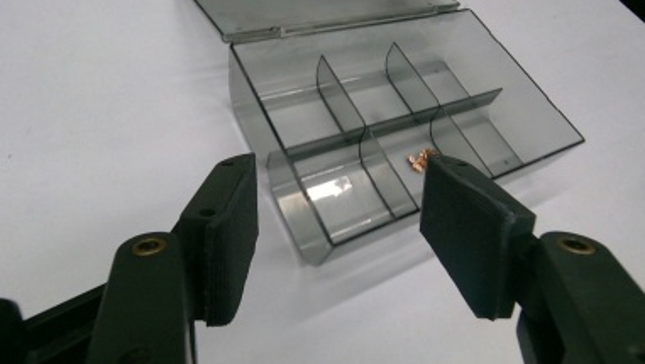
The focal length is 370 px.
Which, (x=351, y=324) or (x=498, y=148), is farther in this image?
(x=498, y=148)

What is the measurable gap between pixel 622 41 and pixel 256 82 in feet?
1.311

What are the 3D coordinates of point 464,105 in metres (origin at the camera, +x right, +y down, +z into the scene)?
(0.099, -0.053, 0.257)

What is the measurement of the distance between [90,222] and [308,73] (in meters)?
0.156

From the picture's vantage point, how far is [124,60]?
0.229 meters

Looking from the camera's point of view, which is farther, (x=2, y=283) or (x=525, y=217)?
(x=2, y=283)

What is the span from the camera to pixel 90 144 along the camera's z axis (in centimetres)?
19.7

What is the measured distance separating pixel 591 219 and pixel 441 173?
0.222m

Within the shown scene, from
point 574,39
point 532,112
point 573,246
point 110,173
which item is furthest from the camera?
point 574,39

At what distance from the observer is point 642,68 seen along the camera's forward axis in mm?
371

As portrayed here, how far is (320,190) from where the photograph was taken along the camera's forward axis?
0.215m

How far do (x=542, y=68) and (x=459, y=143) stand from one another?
15.8cm

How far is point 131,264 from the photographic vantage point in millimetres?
64

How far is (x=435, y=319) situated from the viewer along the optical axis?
0.195 metres

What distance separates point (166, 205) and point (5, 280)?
0.238ft

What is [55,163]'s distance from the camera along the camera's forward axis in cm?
18.7

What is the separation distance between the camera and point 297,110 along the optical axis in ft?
0.787

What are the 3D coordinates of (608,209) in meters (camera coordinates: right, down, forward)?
(0.203, 0.019, 0.262)

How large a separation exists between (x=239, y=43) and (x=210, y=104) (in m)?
0.047

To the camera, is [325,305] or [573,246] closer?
[573,246]

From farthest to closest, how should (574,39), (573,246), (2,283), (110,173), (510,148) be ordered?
(574,39) > (510,148) > (110,173) > (2,283) > (573,246)

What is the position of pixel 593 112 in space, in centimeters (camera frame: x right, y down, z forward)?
(23.1, -5.9, 31.4)

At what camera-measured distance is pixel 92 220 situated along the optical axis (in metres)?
0.178
